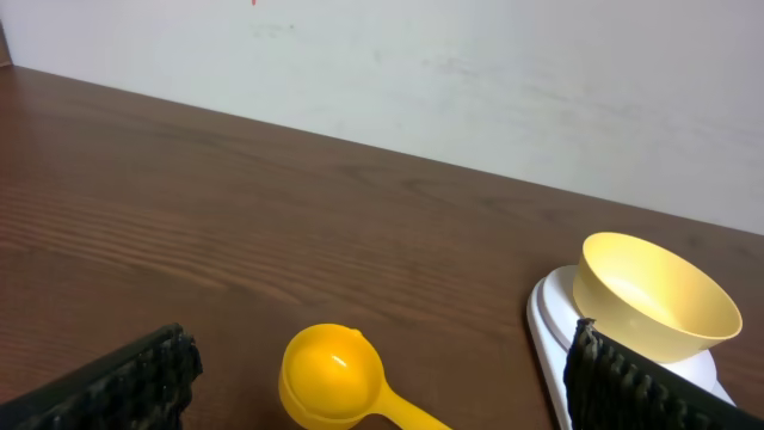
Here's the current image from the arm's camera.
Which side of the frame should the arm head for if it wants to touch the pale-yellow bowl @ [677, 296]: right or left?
right
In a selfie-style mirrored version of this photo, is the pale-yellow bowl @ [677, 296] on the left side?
yes
